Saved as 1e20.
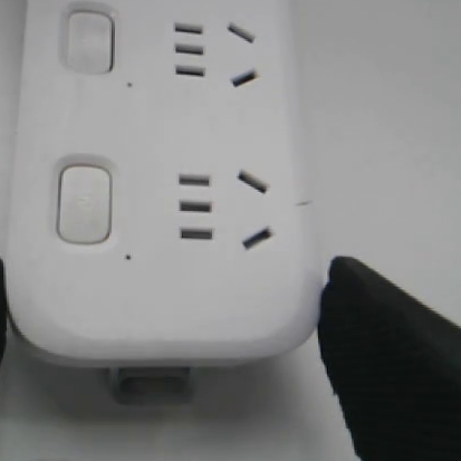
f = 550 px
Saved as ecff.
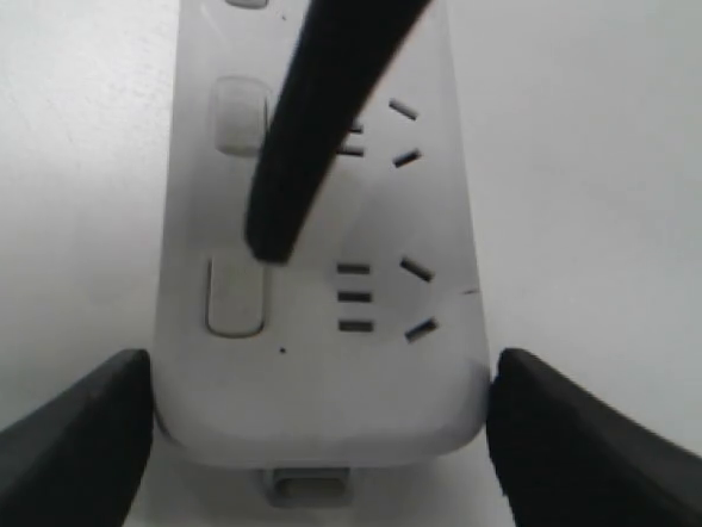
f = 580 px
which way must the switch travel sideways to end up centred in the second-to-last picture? right
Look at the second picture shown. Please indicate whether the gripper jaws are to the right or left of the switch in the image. right
